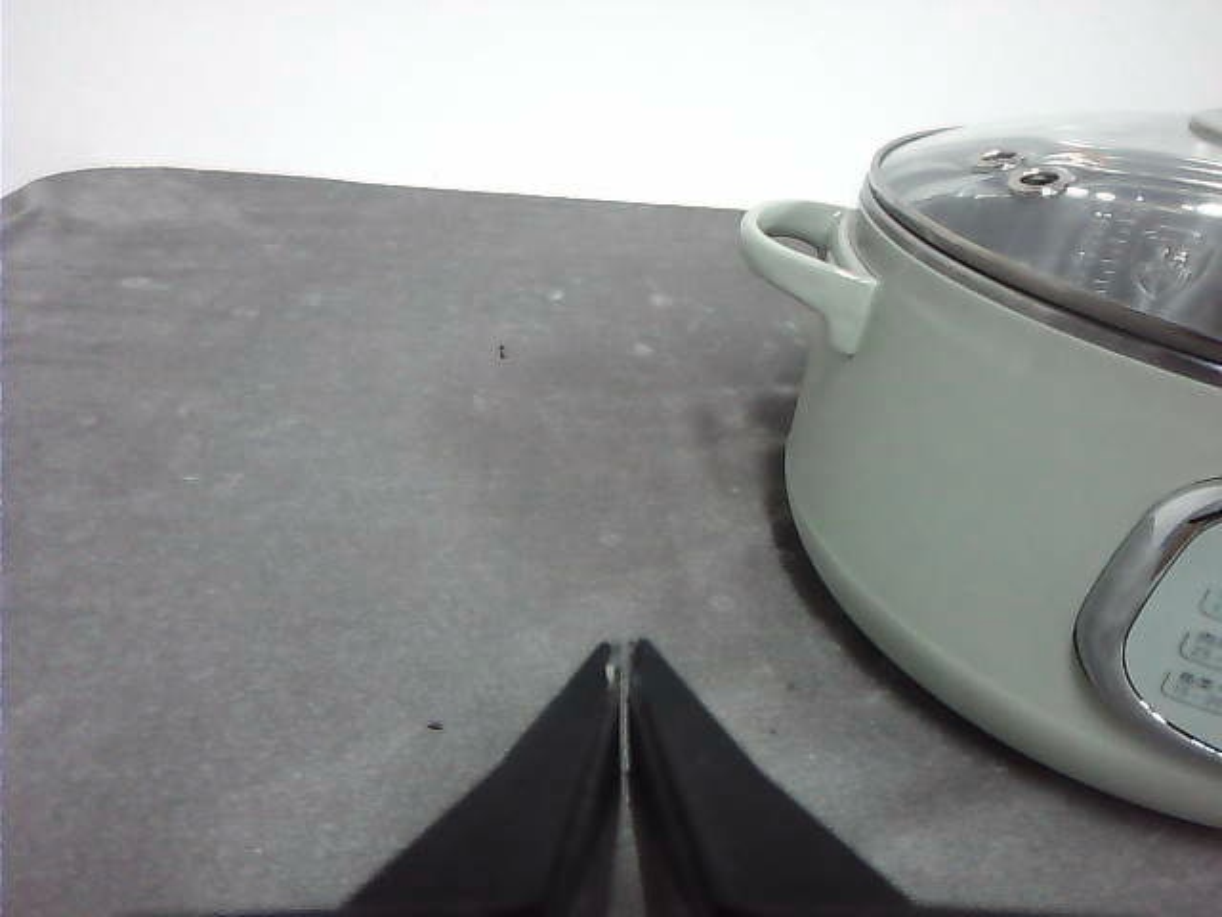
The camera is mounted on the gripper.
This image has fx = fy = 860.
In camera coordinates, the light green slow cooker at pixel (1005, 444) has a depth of 8.5 inches.
